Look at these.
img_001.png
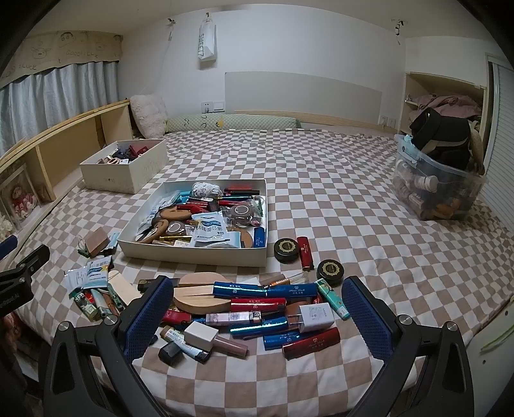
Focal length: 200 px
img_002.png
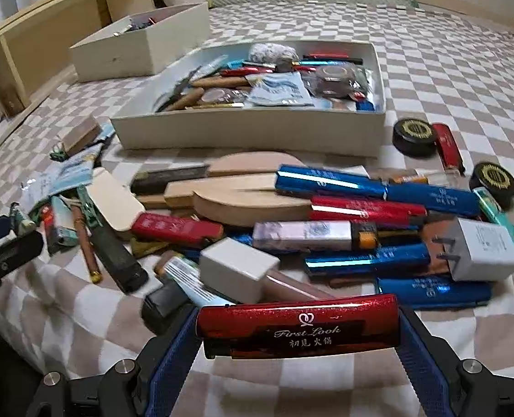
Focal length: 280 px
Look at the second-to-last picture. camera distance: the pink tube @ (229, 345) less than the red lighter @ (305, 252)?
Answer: yes
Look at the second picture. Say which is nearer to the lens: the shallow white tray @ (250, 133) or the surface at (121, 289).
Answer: the surface at (121, 289)
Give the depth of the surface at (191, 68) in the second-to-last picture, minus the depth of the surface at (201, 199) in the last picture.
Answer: 81.1 centimetres
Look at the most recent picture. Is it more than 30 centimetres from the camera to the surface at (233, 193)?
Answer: no
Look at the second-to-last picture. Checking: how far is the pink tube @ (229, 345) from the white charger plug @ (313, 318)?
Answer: ~11.5 centimetres
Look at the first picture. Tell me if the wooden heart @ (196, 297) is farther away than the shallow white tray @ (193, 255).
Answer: no
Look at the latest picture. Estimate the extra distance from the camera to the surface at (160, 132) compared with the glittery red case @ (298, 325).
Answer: ~20.3 centimetres
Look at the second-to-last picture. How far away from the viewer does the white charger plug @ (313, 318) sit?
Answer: ~23.5 centimetres
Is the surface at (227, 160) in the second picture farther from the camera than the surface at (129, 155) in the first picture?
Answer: no
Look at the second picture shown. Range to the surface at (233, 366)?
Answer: ~13.9 centimetres
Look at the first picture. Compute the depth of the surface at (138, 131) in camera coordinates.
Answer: ~104.5 centimetres
